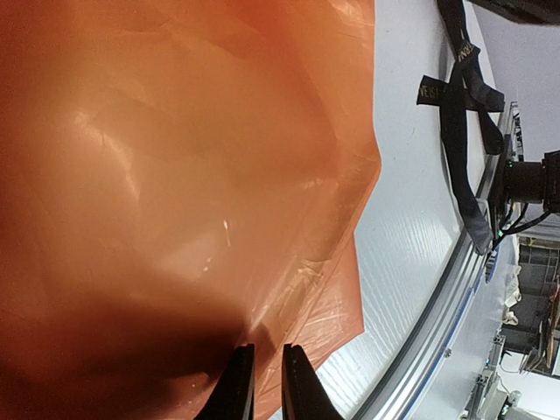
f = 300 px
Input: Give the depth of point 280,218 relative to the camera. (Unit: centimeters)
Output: 10.5 centimeters
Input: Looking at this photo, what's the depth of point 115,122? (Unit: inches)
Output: 2.8 inches
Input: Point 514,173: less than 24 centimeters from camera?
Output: no
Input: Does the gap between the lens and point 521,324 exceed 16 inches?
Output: yes
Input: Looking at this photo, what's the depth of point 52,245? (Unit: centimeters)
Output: 6.3 centimeters
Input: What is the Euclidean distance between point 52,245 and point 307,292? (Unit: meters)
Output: 0.091 meters
